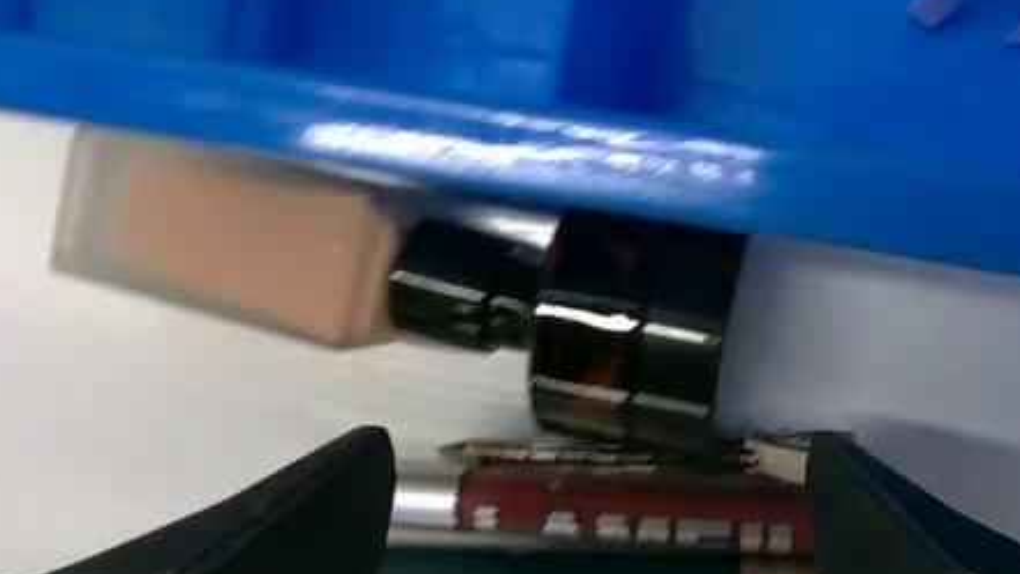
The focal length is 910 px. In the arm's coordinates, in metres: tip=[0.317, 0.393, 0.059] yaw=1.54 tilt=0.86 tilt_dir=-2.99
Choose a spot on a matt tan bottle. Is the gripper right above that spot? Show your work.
Matt tan bottle: pixel (218, 244)
Spot straight below the gripper: (607, 447)
Error right in the image ≈ -0.076 m
Error up in the image ≈ 0.037 m
Image right, in the arm's axes = (cos(yaw), sin(yaw)) = (cos(1.54), sin(1.54)) = (0.031, 1.000)
Image up, in the arm's axes = (-sin(yaw), cos(yaw)) = (-1.000, 0.031)
Move = error right × image right + error up × image up = -0.076 × (0.031, 1.000) + 0.037 × (-1.000, 0.031) = (-0.039, -0.075) m
Target = tip + move = (0.317, 0.393) + (-0.039, -0.075) = (0.278, 0.318) m
Distance to move = √((-0.039)² + (-0.075)²) = 0.085 m
Lined up (within 0.02 m)? 0.085 ≥ 0.02, so no
